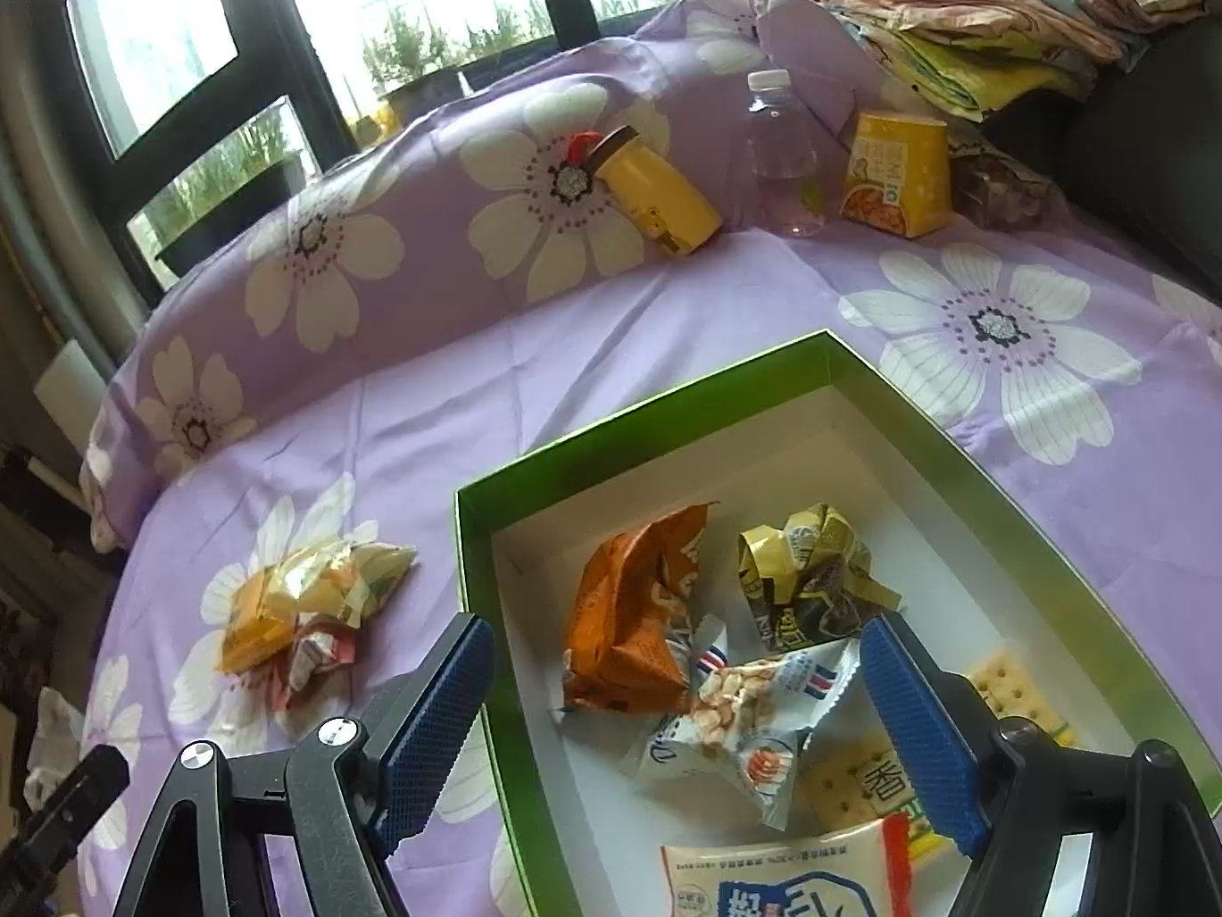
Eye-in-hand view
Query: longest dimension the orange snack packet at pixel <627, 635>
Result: about 74 mm
